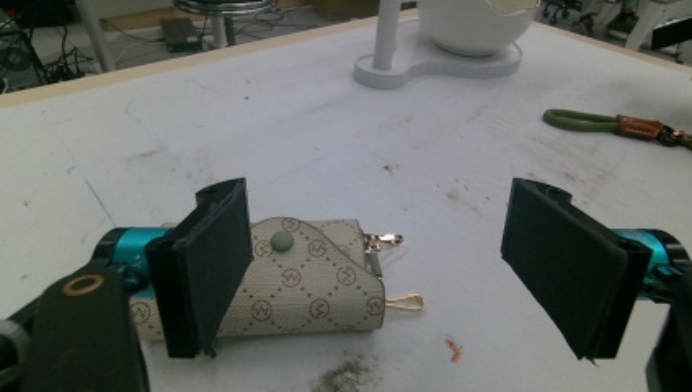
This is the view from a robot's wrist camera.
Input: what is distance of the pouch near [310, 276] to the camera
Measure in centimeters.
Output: 16 centimeters
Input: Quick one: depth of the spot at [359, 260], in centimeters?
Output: 17 centimeters
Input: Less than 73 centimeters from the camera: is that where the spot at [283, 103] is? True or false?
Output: True
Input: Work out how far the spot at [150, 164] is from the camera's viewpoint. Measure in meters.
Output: 0.25 meters
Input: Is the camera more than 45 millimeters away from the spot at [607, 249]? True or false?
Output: True
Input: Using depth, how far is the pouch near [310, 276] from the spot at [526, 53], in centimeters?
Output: 50 centimeters
